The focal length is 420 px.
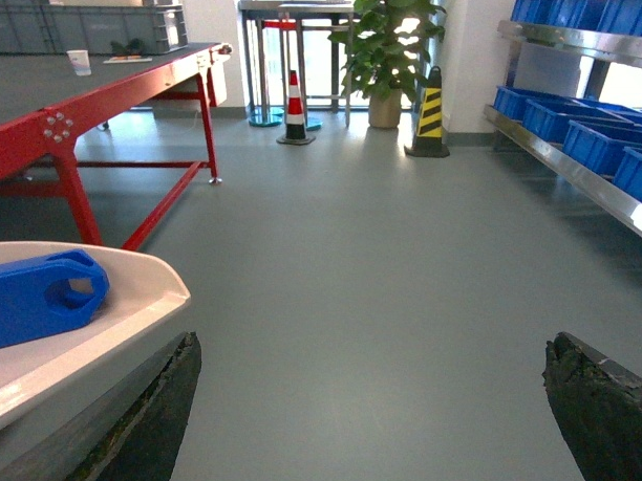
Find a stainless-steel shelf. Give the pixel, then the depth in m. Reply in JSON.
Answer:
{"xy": [577, 166], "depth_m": 2.123}

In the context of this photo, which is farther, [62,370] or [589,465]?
[62,370]

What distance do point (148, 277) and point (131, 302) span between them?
21mm

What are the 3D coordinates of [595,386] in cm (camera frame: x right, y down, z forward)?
(5.4, 2.9, 7.9)

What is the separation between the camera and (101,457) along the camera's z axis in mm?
62

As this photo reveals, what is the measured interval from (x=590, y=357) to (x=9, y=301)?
29.4 centimetres

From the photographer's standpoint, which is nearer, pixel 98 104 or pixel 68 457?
pixel 68 457

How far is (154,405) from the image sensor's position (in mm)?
76

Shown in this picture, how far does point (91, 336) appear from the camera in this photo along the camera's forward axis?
0.261 meters

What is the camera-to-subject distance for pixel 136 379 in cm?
7.9

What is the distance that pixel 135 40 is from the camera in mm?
2274

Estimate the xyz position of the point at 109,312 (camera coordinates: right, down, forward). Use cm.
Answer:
(-14.4, 4.9, 28.5)

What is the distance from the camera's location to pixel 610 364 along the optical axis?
8.4 centimetres

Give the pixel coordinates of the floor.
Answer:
[356, 276]

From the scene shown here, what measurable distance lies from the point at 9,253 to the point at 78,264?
0.072m

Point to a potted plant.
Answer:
[387, 44]

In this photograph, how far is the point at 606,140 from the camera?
1.924 m

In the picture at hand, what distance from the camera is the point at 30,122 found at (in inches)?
43.63

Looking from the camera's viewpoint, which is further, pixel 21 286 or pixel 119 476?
pixel 21 286

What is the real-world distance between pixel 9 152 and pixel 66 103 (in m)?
0.292
